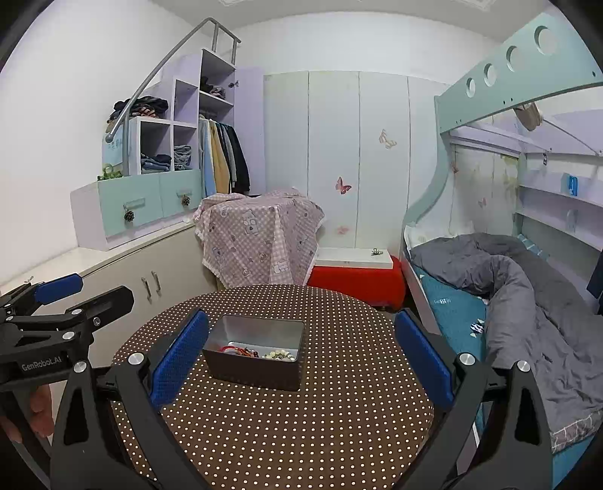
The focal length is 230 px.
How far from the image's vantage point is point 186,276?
1122 mm

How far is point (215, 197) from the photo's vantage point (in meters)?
1.304

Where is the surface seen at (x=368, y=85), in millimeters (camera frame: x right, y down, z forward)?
(516, -1231, 1429)

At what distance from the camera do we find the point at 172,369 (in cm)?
7.1

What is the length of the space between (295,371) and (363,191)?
1.620 metres

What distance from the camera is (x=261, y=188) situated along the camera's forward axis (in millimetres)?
1781

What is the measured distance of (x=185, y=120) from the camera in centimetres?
120.4

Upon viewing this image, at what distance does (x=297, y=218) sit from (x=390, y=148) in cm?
90.1

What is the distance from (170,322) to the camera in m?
0.443

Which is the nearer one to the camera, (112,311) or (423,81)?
(112,311)

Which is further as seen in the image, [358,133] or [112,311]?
[358,133]

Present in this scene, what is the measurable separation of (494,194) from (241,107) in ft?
7.245

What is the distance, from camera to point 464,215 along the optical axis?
1543 millimetres

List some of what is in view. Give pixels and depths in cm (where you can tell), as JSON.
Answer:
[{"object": "red string bracelet", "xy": [236, 349]}, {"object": "round brown polka-dot table", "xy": [339, 396], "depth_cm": 28.1}, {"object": "pale bead bracelet", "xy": [279, 354]}, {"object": "grey metal tin", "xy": [241, 371], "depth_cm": 29.2}]

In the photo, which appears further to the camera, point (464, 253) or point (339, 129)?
point (339, 129)

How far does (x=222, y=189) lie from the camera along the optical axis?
142.6 centimetres

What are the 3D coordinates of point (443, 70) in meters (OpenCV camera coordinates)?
(1.169, -1.433, 1.218)

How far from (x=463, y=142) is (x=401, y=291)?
1.266m
